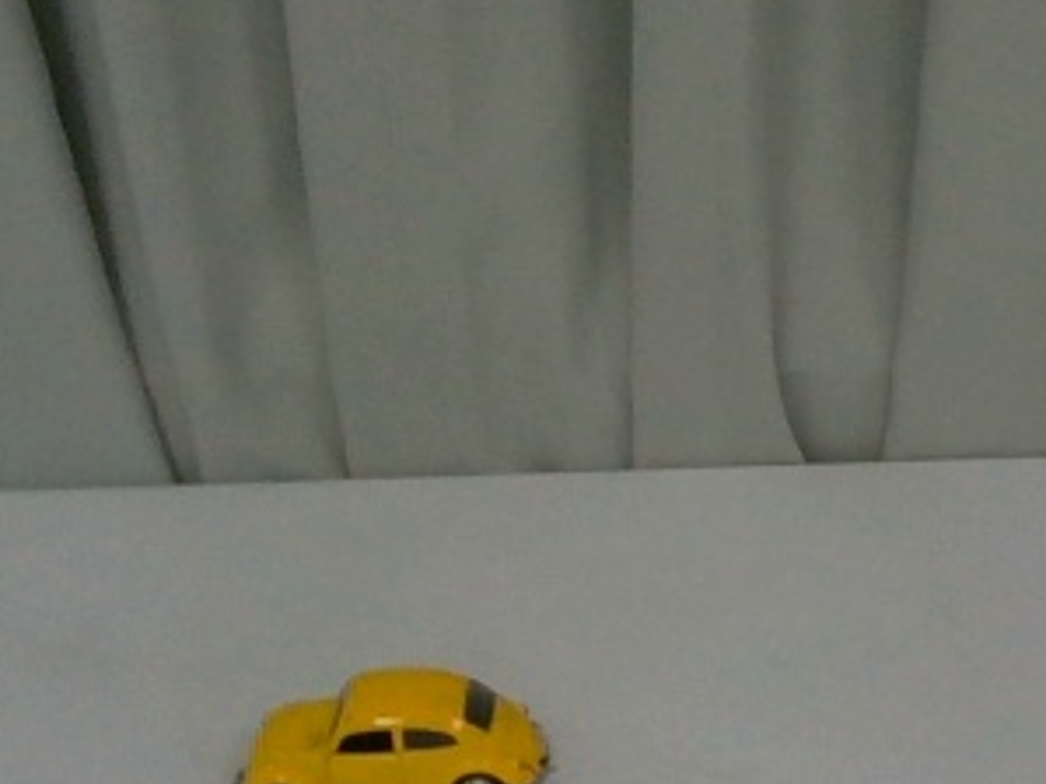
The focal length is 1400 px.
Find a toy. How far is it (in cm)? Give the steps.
Location: (411, 736)
Edge pixels: (254, 750), (541, 733)
Size in pixels = sqrt((541 - 254)**2 + (750 - 733)**2) = 288 px
Actual size ~ 9.7 cm
Distance from the camera = focal length * actual size / size in pixels = 1400 * 9.7 / 288 = 47.2 cm
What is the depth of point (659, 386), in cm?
64.3
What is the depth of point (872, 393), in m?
0.664
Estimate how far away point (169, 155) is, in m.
0.574
